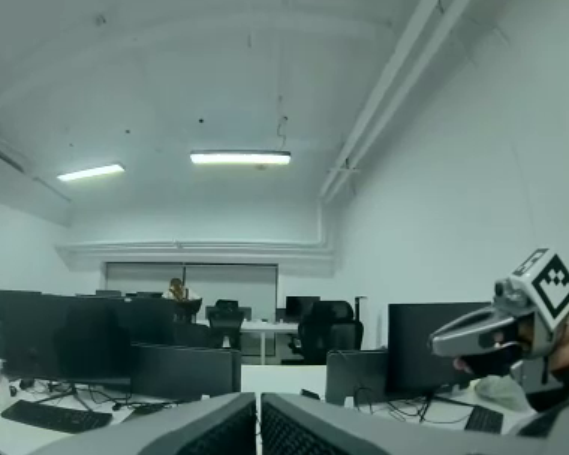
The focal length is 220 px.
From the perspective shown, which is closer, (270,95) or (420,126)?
(420,126)

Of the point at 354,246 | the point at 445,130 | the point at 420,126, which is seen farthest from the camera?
the point at 354,246

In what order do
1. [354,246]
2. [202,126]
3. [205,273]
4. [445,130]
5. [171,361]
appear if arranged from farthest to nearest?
[205,273] → [354,246] → [202,126] → [445,130] → [171,361]

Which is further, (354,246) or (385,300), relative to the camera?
(354,246)

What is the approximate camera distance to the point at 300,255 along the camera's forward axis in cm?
394.0

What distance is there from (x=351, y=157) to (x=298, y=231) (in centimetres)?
156.4

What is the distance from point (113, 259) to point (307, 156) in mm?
4205

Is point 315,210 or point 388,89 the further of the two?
point 315,210

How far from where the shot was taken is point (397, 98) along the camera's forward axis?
1.81 metres

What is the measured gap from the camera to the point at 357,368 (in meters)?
0.82

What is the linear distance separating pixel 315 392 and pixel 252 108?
9.904 feet

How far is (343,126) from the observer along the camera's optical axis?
3.04m

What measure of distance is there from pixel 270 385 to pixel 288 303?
8.489 ft

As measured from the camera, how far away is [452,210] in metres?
1.52

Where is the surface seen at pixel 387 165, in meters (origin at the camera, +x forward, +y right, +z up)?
(2.533, 1.157, 0.730)

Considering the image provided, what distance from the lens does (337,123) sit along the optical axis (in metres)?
2.99

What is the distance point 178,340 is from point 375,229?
8.067 ft

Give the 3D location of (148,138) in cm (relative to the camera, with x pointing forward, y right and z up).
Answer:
(302.1, -195.4, 142.1)

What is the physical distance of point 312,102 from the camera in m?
2.70

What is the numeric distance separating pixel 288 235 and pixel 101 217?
3.90 metres

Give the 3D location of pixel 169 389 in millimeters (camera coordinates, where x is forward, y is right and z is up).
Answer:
(730, -493, -691)

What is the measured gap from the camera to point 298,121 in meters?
2.99

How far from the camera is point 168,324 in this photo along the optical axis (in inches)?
38.78
